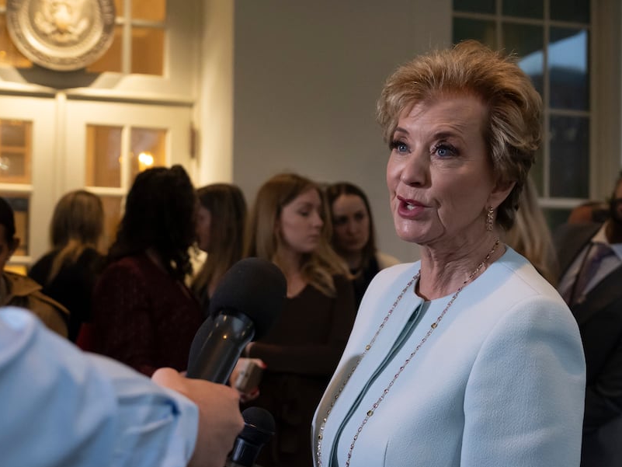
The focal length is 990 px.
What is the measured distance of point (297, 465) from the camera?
3.31 m

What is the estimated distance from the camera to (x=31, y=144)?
6.07 metres

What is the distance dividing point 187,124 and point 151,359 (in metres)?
3.40

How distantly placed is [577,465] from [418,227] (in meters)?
0.46

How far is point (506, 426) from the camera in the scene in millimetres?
1366

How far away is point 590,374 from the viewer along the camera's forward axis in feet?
11.2

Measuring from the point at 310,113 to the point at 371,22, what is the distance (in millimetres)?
678

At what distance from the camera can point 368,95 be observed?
5.99 meters

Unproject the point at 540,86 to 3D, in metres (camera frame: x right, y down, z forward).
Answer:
(1.53, -0.97, 6.69)

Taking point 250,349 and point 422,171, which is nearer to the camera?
point 422,171

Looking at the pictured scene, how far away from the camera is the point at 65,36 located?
19.8ft

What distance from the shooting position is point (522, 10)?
6.63 meters

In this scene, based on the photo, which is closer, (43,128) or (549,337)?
(549,337)

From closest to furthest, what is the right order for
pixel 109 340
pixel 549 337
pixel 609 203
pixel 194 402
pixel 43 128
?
pixel 194 402
pixel 549 337
pixel 109 340
pixel 609 203
pixel 43 128

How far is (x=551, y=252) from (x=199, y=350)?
219 centimetres

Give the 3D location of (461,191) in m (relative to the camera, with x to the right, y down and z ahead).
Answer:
(0.25, -0.07, 1.64)

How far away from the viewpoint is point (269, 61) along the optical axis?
5.82m

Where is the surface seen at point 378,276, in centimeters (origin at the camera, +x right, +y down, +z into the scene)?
(13, 8, 196)

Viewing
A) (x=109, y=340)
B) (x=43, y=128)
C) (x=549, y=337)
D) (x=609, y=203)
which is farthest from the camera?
(x=43, y=128)

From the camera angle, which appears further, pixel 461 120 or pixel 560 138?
pixel 560 138

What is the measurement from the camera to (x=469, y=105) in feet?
5.38

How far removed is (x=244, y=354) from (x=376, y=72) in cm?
303

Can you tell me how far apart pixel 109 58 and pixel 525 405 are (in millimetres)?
5352
